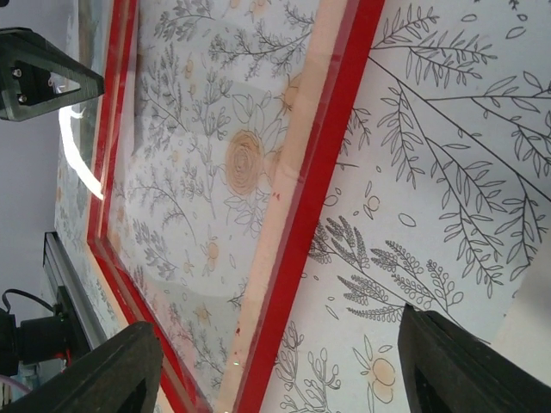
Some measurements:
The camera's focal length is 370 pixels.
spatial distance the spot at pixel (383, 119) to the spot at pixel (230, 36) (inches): 5.3
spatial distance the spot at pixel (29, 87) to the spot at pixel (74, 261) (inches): 13.8
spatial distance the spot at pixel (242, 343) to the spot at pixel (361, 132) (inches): 4.7
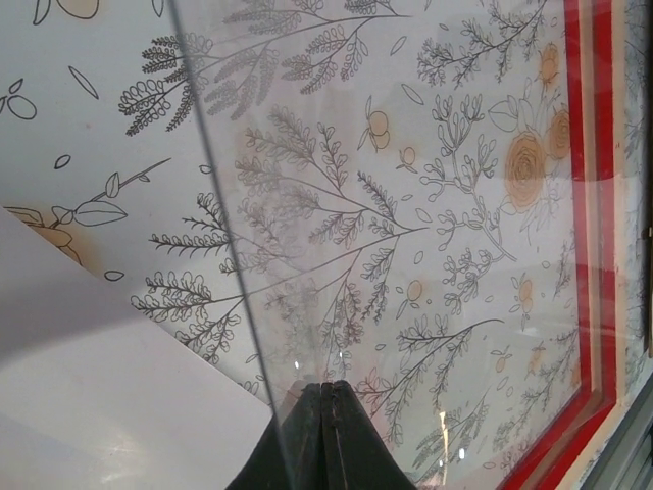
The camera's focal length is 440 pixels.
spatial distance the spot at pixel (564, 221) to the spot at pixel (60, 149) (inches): 10.2
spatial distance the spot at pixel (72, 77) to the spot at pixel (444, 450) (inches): 8.5
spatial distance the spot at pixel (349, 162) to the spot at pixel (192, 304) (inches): 2.8
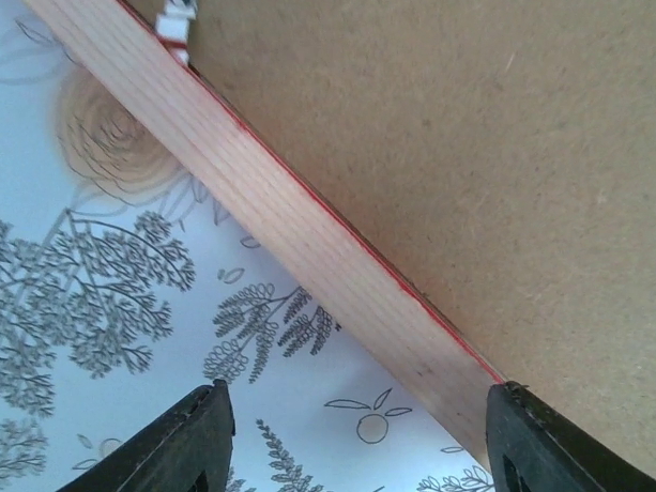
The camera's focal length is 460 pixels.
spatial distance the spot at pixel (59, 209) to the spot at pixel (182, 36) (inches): 2.3
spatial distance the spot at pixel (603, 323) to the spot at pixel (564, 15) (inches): 2.9
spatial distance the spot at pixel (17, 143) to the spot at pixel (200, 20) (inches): 2.4
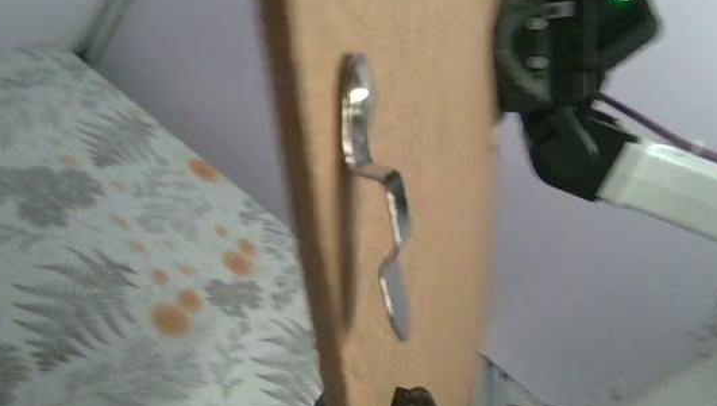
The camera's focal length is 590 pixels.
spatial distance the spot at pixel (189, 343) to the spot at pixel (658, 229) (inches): 24.6
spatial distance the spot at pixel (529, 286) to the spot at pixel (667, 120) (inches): 11.6
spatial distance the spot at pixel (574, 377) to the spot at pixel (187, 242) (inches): 24.4
